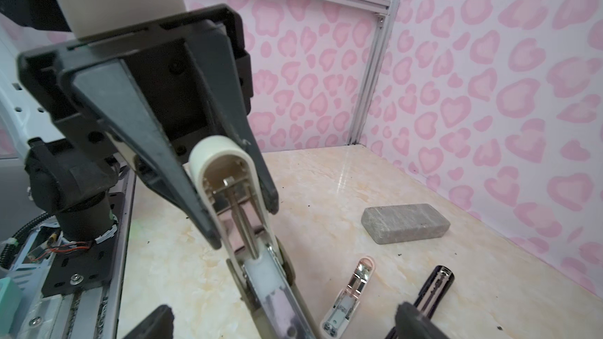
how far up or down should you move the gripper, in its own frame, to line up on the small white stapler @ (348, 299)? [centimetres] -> Down by 18.2 cm.
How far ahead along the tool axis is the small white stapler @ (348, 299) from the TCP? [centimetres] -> Roughly 15.0 cm.
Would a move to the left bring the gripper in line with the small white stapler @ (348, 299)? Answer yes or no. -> No.
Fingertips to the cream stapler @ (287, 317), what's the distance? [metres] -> Roughly 0.009 m.
